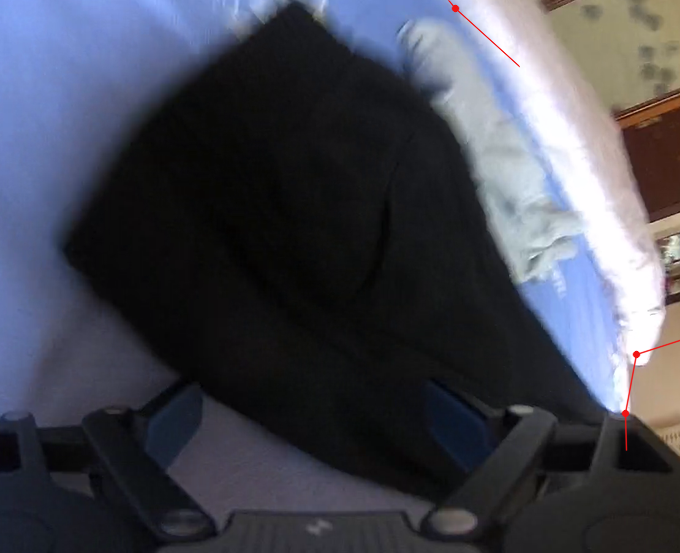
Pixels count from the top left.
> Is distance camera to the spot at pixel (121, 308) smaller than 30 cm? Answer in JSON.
{"answer": true}
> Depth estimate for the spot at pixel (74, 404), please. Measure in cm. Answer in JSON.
{"answer_cm": 12.8}
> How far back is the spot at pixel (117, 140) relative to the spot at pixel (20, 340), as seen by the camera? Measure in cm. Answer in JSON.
{"answer_cm": 4.8}
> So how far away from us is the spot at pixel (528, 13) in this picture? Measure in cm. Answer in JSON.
{"answer_cm": 93.0}
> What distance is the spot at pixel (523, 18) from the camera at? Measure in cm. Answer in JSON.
{"answer_cm": 83.0}
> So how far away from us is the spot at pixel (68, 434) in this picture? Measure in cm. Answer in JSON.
{"answer_cm": 8.3}
